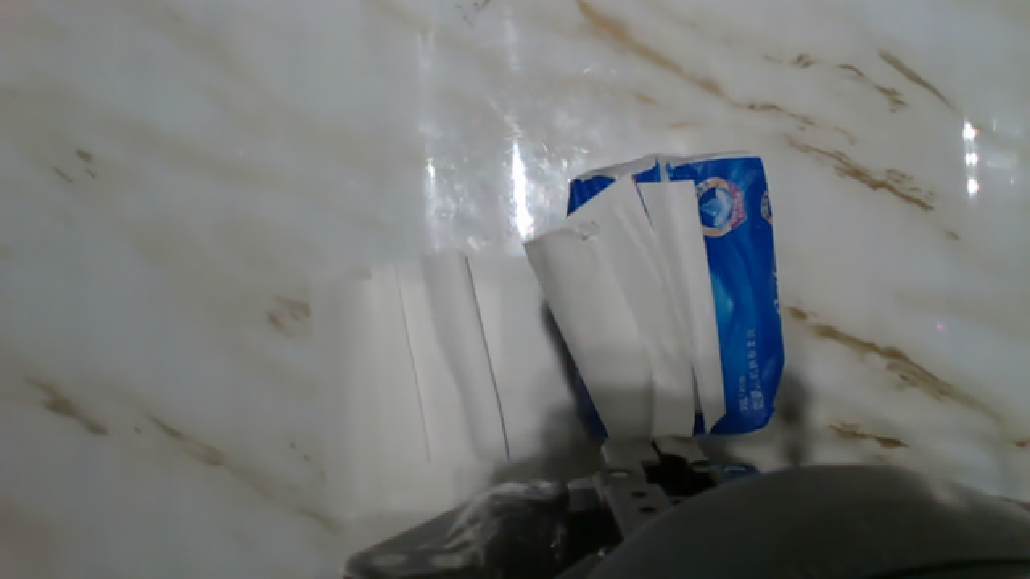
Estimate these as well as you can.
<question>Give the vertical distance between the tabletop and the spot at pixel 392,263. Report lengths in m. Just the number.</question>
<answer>0.00</answer>
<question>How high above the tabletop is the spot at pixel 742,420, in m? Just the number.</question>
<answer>0.05</answer>
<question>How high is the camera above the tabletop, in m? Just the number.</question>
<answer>0.41</answer>
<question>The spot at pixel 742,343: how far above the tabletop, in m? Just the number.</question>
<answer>0.05</answer>
